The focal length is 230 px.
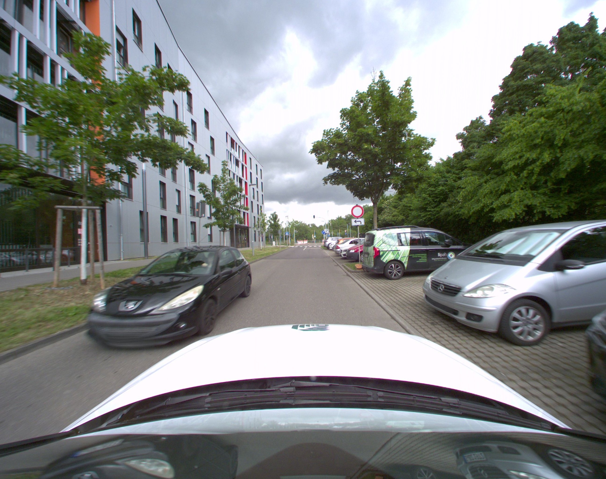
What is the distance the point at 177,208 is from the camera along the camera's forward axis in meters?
22.1

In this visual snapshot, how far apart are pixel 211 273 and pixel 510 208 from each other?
466 inches

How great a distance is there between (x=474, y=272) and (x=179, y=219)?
78.3 ft

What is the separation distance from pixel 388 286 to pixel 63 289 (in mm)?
8457

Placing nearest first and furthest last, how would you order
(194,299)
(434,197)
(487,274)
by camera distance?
(487,274) < (194,299) < (434,197)

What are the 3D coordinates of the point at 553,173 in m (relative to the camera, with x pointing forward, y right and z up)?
(9.48, 10.29, 2.65)

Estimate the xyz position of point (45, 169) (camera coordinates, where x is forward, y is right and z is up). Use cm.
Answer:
(520, -601, 155)

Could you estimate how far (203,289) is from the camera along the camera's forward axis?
3.93 meters

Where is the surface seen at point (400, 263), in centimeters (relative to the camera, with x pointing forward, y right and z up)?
(802, 329, -90)

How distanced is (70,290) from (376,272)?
27.6ft

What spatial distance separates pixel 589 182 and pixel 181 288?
14.7 metres

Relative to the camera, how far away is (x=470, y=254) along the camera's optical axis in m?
4.42

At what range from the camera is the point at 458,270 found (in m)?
3.85

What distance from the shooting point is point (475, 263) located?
373 centimetres

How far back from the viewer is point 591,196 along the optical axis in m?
8.83

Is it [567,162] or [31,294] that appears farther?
[567,162]

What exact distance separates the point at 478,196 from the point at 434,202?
23.0ft

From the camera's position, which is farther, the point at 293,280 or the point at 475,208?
the point at 475,208

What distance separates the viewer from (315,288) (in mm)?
7159

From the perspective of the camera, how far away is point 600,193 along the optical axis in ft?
29.3

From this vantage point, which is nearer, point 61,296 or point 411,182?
point 61,296

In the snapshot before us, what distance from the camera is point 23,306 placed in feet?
14.0

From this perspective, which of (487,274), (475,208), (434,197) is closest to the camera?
(487,274)
